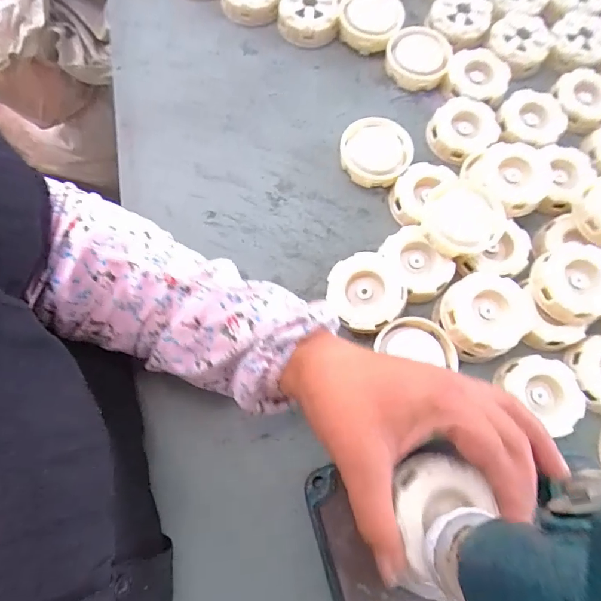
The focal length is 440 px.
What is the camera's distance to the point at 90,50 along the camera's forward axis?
0.554m

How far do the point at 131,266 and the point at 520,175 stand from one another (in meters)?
0.326

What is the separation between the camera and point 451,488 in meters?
0.243

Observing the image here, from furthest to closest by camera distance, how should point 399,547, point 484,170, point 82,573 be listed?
point 484,170 → point 399,547 → point 82,573

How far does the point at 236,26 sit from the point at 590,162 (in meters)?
0.368

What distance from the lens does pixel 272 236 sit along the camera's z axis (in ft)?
1.260

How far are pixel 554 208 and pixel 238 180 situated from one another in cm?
28.5

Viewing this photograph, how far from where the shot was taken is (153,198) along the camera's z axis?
385mm

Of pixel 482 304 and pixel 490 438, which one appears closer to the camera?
pixel 490 438

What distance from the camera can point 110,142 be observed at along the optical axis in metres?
0.685

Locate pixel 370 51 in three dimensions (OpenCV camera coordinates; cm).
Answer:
(7.1, -25.4, 44.9)

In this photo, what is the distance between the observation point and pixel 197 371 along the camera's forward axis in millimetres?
272

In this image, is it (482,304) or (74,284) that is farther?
(482,304)

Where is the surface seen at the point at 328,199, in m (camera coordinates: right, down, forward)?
(0.026, -0.091, 0.397)

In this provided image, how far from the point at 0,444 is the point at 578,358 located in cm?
38.5

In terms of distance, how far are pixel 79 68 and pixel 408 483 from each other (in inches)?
23.06

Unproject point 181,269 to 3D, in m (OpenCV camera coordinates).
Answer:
(-0.074, -0.019, 0.277)

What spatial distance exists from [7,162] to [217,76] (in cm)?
24.3

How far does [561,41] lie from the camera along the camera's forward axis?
0.455 meters

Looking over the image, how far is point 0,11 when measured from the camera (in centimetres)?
50.3

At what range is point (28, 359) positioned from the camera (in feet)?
0.688

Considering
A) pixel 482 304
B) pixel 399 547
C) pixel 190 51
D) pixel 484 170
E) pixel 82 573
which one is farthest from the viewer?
pixel 190 51

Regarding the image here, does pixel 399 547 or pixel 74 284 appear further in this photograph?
pixel 74 284
